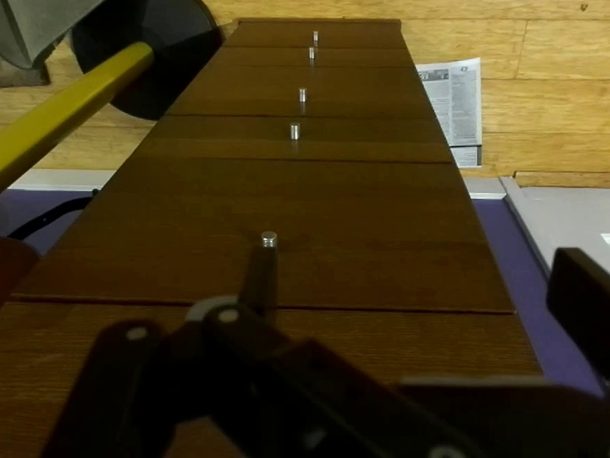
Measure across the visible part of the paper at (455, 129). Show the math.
Physical span ~ 27.5 cm
Endpoints: (448, 62), (460, 167)
Span in pixels = sqrt((460 - 448)**2 + (167 - 62)**2) = 106 px
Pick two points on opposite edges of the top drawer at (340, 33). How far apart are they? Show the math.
Physical span ~ 34.7 cm
Endpoints: (233, 33), (401, 34)
Span in pixels = sqrt((401 - 233)**2 + (34 - 33)**2) = 168 px
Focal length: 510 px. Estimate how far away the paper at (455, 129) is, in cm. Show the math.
Depth = focal length * physical span / span in pixels = 510 * 27.5 / 106 = 132.3 cm
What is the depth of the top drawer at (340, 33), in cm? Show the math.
Depth = focal length * physical span / span in pixels = 510 * 34.7 / 168 = 105.3 cm
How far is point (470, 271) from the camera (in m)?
0.379
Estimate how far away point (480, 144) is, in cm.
130.1
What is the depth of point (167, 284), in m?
0.366
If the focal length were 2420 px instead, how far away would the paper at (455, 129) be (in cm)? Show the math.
Depth = focal length * physical span / span in pixels = 2420 * 27.5 / 106 = 627.8 cm
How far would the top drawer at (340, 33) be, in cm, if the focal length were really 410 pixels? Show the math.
Depth = focal length * physical span / span in pixels = 410 * 34.7 / 168 = 84.7 cm
